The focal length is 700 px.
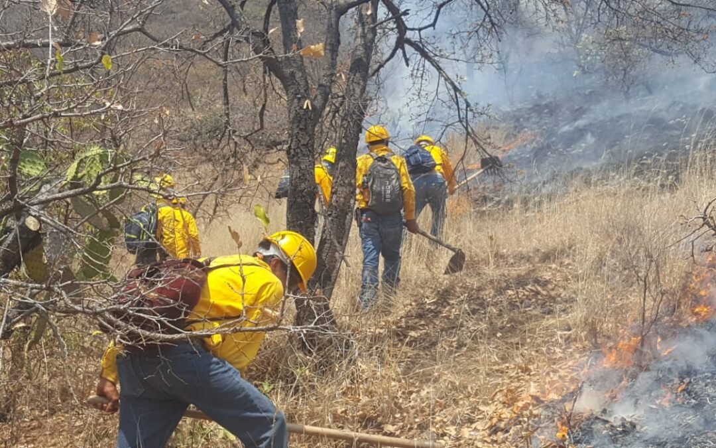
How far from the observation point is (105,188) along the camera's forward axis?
2814 mm

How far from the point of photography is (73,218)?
14.9ft

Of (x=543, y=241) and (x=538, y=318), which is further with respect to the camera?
(x=543, y=241)

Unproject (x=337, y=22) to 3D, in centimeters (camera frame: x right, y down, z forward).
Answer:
(-16, -155, 538)

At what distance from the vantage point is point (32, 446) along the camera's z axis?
4270mm

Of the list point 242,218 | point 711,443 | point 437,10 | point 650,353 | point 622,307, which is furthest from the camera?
point 242,218

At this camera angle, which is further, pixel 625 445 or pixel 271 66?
pixel 271 66

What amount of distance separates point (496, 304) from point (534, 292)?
52cm

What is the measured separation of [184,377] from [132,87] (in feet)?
9.55

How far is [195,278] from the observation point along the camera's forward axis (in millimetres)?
2992

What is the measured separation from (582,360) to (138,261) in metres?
3.27

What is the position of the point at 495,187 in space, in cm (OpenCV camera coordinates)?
(250, -66, 1273)

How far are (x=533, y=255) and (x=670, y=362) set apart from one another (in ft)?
12.1

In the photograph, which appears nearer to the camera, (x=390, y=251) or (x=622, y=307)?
(x=622, y=307)

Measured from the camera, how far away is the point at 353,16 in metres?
6.62

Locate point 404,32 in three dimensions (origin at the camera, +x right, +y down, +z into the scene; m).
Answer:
(0.41, -1.69, 6.18)

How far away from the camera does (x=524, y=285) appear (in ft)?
22.4

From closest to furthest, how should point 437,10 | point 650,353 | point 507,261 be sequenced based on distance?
point 650,353
point 437,10
point 507,261

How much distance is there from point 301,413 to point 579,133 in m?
12.2

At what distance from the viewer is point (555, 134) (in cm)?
1547

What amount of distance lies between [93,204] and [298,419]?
180cm

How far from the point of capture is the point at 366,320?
19.2 feet

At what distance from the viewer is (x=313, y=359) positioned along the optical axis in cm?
486
